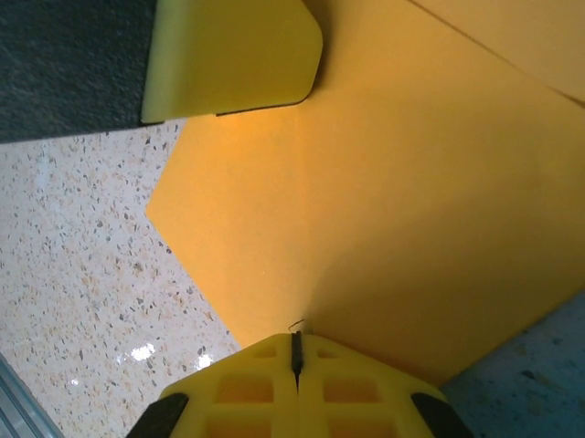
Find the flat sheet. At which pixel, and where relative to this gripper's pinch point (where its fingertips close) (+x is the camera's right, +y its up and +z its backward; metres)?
[412,182], offset (0.023, 0.043, 0.019)

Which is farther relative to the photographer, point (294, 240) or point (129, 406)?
point (129, 406)

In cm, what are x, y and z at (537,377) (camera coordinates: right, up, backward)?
(4.5, -2.9, -6.5)

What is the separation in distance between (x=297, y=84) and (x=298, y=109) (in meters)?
0.012

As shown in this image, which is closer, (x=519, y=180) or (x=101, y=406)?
(x=519, y=180)

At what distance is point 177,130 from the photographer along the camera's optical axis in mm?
113

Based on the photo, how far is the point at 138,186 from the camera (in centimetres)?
12.9

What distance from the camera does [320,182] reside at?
0.283 ft

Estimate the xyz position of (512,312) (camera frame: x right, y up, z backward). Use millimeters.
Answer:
(41, -17, -66)

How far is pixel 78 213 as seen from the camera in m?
0.157

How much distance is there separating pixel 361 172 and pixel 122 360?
13.3cm

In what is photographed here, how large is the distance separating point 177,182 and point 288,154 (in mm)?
43

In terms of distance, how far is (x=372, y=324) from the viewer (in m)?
0.083

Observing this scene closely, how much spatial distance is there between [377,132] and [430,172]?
1.4 centimetres

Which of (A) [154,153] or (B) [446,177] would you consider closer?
(B) [446,177]

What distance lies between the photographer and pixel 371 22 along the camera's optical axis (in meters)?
0.075

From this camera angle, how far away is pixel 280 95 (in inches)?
2.87

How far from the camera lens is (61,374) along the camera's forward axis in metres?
0.190
